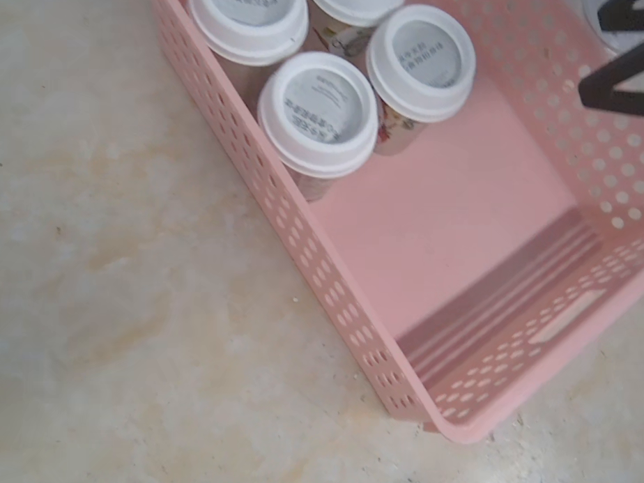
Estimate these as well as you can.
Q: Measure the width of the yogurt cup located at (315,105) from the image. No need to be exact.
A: 7 centimetres wide.
